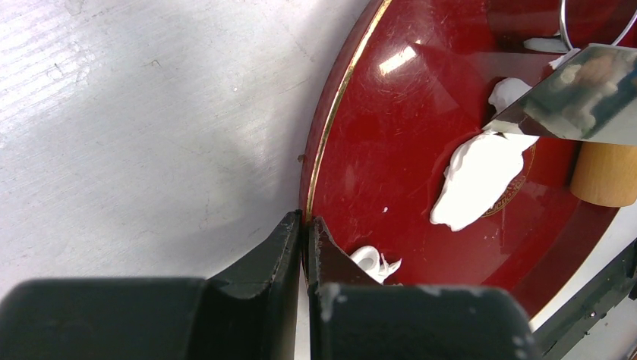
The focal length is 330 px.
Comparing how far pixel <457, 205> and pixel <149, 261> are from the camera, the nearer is pixel <149, 261>.
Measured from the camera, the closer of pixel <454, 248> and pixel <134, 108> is pixel <134, 108>.
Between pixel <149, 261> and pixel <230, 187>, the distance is 0.04 meters.
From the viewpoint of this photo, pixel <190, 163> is 0.12 meters away.
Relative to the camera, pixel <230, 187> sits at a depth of 0.14 meters.
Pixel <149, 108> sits 0.11 meters from the camera.
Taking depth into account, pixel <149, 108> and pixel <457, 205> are 0.17 meters apart.
